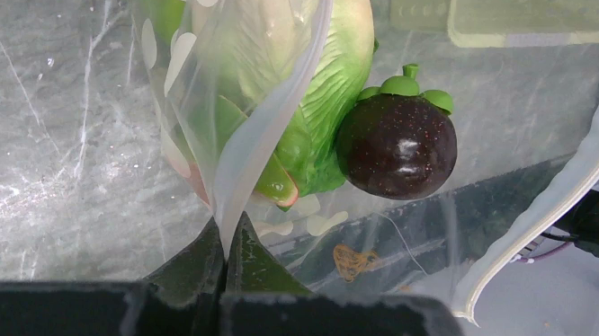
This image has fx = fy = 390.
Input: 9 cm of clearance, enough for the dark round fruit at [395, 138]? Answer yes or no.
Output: yes
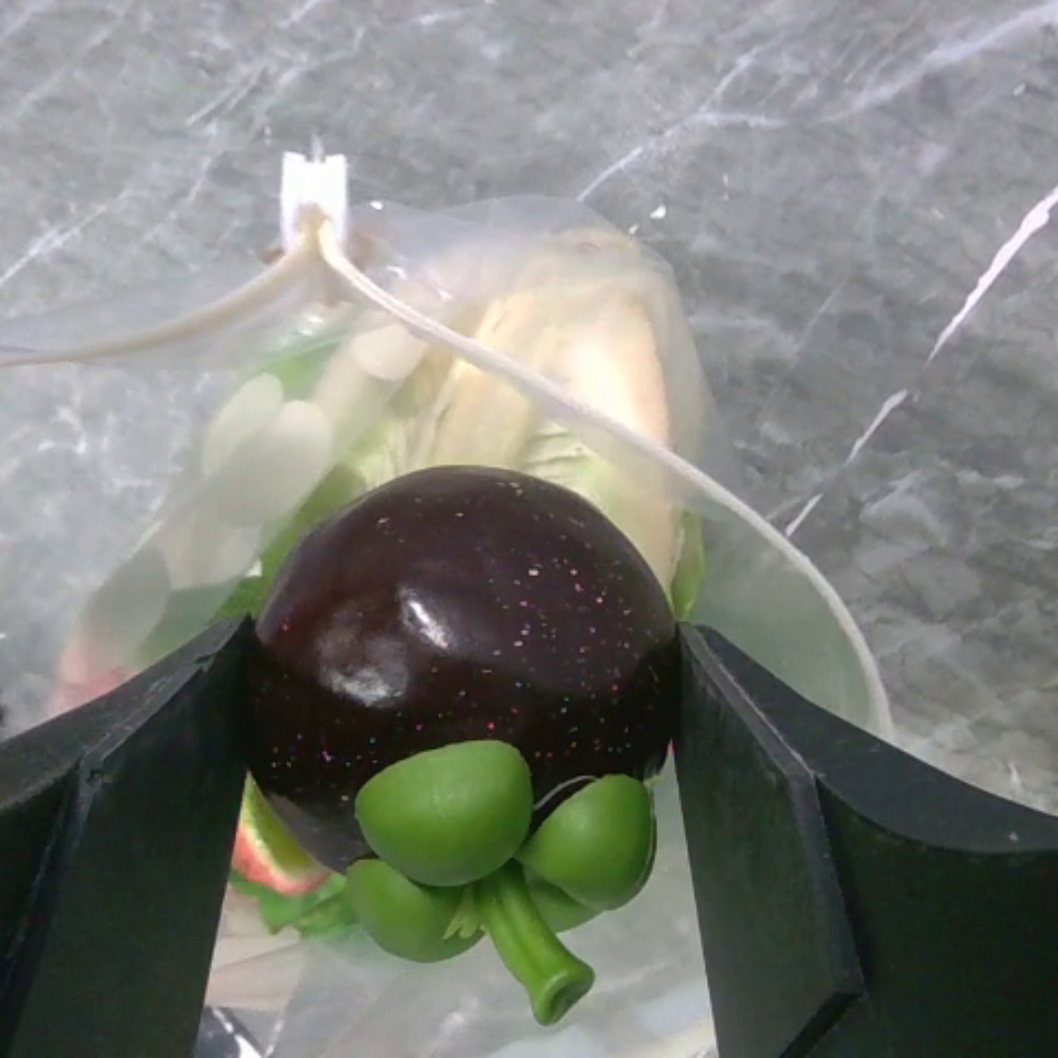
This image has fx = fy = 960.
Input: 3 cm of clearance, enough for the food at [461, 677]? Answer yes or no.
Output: no
